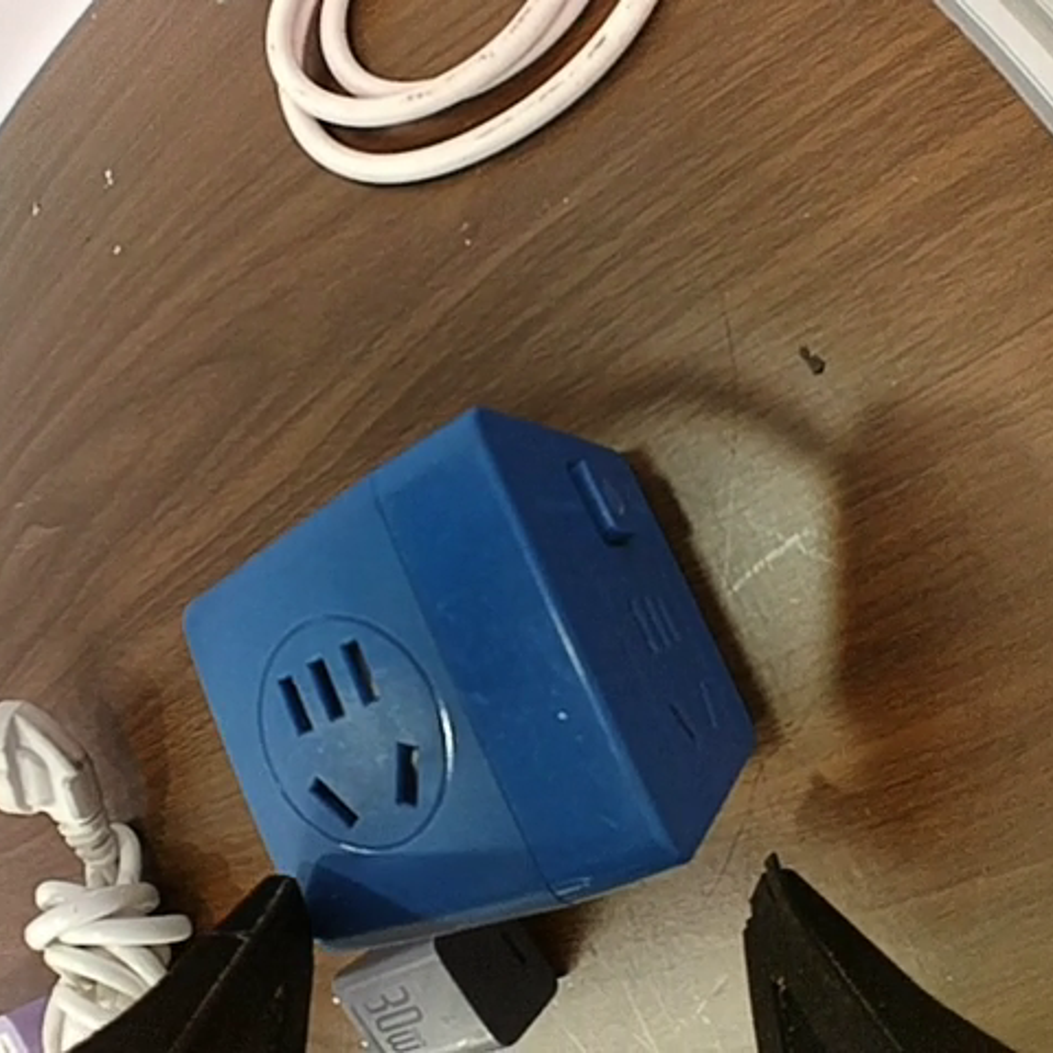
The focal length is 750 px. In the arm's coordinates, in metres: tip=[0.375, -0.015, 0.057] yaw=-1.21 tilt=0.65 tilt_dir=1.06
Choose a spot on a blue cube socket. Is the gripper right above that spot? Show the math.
Blue cube socket: at (474, 700)
Spot straight below the gripper: (529, 920)
Error right in the image ≈ 0.001 m
Error up in the image ≈ 0.034 m
Image right, in the arm's axes = (cos(yaw), sin(yaw)) = (cos(-1.21), sin(-1.21)) = (0.353, -0.936)
Image up, in the arm's axes = (-sin(yaw), cos(yaw)) = (0.936, 0.353)
Move = error right × image right + error up × image up = 0.001 × (0.353, -0.936) + 0.034 × (0.936, 0.353) = (0.032, 0.011) m
Target = tip + move = (0.375, -0.015) + (0.032, 0.011) = (0.407, -0.004) m
Distance to move = √(0.032² + 0.011²) = 0.034 m
Lined up (within 0.02 m)? 0.034 ≥ 0.02, so no
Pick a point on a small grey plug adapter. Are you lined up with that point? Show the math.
Small grey plug adapter: at (466, 992)
Spot straight below the gripper: (529, 920)
Error right in the image ≈ -0.024 m
Error up in the image ≈ -0.032 m
Image right, in the arm's axes = (cos(yaw), sin(yaw)) = (cos(-1.21), sin(-1.21)) = (0.353, -0.936)
Image up, in the arm's axes = (-sin(yaw), cos(yaw)) = (0.936, 0.353)
Move = error right × image right + error up × image up = -0.024 × (0.353, -0.936) + (-0.032) × (0.936, 0.353) = (-0.038, 0.011) m
Target = tip + move = (0.375, -0.015) + (-0.038, 0.011) = (0.337, -0.004) m
Distance to move = √((-0.038)² + 0.011²) = 0.040 m
Lined up (within 0.02 m)? 0.040 ≥ 0.02, so no
